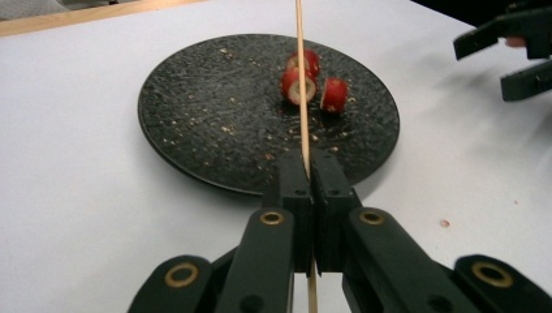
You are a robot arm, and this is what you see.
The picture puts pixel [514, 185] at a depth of 22 cm.
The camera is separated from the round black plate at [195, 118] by 22 cm.
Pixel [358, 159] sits 20 cm from the camera.
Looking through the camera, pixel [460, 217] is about 20 cm away.
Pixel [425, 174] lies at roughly 22 cm from the camera.
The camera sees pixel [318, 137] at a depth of 22 cm.
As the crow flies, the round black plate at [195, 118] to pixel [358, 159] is 13 cm.
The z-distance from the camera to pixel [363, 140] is 22 cm.
